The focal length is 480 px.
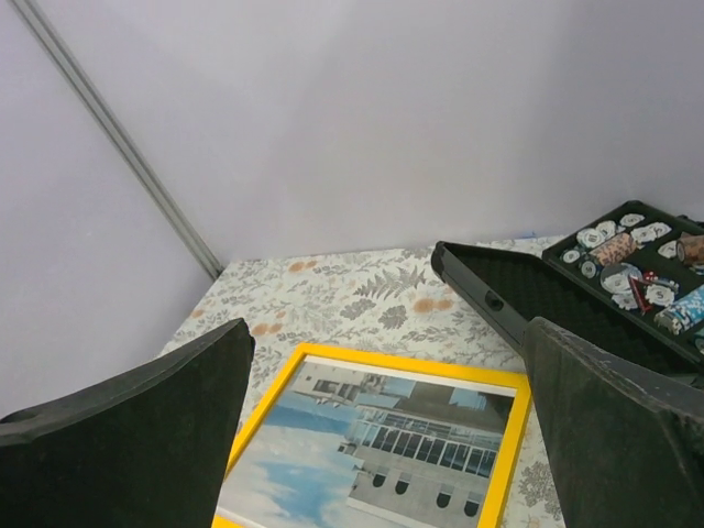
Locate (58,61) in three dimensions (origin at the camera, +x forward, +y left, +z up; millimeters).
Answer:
(987, 580, 403)

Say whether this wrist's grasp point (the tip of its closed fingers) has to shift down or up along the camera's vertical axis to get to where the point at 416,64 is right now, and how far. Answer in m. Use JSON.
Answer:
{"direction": "up", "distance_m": 0.349}

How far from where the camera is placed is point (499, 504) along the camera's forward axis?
0.553m

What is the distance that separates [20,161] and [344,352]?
69.8cm

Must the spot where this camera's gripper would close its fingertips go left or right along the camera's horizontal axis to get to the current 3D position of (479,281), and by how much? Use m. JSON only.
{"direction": "right", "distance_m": 0.153}

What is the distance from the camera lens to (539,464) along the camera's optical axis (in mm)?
576

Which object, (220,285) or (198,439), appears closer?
(198,439)

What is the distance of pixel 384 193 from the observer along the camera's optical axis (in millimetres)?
976

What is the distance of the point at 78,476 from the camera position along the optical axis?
7.0 cm

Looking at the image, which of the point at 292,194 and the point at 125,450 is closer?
the point at 125,450

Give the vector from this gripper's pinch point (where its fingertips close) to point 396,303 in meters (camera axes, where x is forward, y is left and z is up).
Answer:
(0.769, -0.077, -0.056)

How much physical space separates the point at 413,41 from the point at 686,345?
592 millimetres

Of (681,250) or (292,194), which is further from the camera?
(292,194)

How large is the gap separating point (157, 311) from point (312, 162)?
527 millimetres

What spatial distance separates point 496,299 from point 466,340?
0.221 m

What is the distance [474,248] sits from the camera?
0.709m

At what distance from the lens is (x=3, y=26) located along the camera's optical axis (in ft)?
2.996

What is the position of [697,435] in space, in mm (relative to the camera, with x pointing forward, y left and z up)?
(61, -47, -23)

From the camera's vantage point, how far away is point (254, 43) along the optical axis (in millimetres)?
849

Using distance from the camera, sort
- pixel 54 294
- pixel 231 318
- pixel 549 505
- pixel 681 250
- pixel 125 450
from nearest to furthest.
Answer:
pixel 125 450 → pixel 549 505 → pixel 681 250 → pixel 54 294 → pixel 231 318

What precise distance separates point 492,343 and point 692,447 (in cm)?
72.0

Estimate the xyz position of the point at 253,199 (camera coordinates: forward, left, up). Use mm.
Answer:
(1108, 222, 147)

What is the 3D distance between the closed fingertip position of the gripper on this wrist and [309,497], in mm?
606

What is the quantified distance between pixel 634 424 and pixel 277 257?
3.828ft

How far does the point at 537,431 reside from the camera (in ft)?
2.000

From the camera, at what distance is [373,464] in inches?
26.25

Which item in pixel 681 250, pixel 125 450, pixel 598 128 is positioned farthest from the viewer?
pixel 598 128
